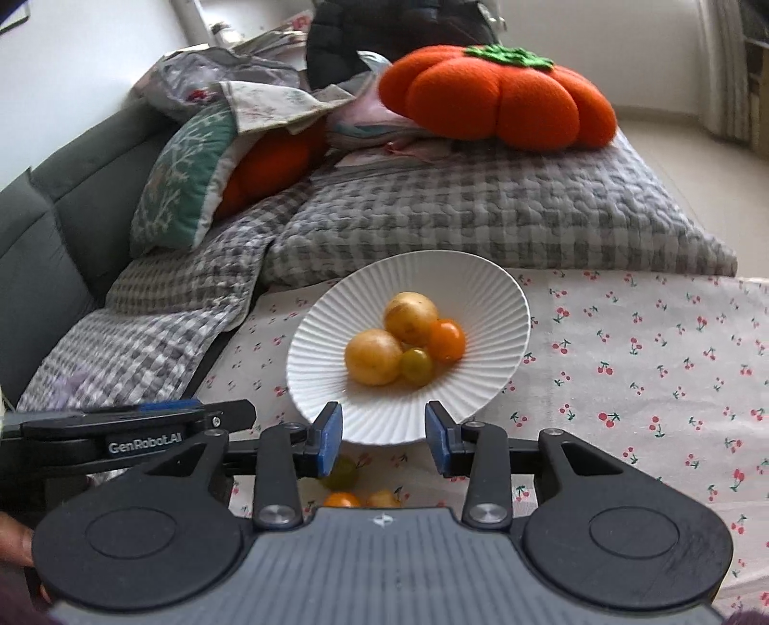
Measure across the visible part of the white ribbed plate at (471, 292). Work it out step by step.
Real span ≈ 20.5 cm
Opposite edges: (293, 400), (522, 292)
Apparent span = √((522 − 293)² + (400 − 292)²) = 253 px
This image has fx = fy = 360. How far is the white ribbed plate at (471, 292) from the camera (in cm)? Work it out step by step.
Depth = focal length × real span ÷ apparent span = 360 × 20.5 ÷ 253 = 29.2 cm
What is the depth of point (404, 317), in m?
0.296
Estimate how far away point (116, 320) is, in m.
0.531
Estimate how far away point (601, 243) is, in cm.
30.7
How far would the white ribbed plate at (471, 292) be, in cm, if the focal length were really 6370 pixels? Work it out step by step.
Depth = focal length × real span ÷ apparent span = 6370 × 20.5 ÷ 253 = 516.1 cm
